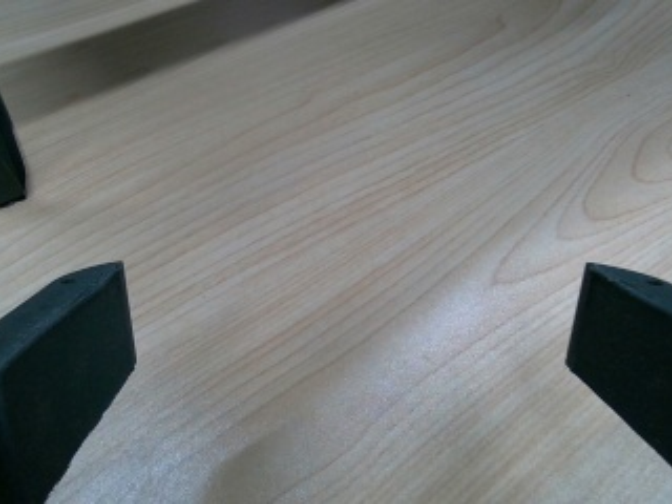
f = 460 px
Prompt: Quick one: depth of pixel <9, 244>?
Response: 126 millimetres.

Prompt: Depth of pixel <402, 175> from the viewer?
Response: 146 millimetres.

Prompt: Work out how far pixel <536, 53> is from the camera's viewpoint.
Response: 200 millimetres.

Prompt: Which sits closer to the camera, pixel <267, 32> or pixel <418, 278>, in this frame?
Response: Pixel <418, 278>.

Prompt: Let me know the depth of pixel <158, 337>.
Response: 108 millimetres.

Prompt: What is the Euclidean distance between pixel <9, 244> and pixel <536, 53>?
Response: 212 millimetres.

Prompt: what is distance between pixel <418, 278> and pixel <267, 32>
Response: 154 millimetres.

